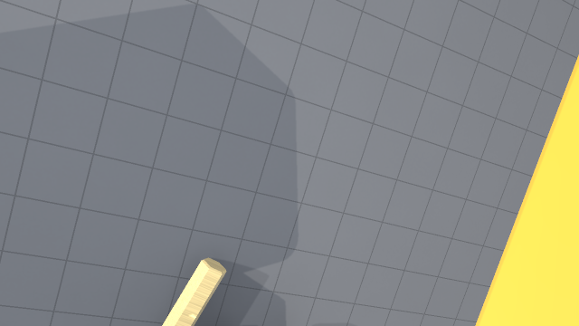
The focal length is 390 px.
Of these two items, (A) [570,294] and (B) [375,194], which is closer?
(B) [375,194]

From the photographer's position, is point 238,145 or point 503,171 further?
point 503,171

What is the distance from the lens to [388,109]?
4.93 inches

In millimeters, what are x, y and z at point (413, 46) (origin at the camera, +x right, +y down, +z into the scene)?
(39, -37, 123)

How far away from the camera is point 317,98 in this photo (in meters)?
0.118

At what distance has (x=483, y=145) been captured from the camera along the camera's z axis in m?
0.139

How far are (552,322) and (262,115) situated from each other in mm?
157

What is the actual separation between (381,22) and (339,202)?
0.187ft

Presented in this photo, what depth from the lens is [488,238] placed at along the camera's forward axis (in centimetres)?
14.8

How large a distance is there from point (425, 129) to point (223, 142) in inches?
2.65

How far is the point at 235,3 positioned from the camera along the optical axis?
10.6cm

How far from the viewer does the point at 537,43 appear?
137mm

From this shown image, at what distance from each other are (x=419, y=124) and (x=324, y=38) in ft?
0.141

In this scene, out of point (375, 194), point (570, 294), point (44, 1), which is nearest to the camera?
point (44, 1)

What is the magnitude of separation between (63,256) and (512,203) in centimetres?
15.1

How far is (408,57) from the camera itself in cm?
12.4

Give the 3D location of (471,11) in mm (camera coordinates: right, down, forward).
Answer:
(59, -49, 127)

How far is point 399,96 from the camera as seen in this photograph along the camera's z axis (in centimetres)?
12.5

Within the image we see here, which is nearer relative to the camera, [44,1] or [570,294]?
[44,1]

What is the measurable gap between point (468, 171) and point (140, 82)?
0.111 meters

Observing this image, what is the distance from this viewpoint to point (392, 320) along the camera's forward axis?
14.2 centimetres

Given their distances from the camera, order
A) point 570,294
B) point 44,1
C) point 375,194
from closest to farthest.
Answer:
point 44,1
point 375,194
point 570,294

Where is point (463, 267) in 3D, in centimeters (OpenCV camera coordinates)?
(6.5, 3.9, 14.7)
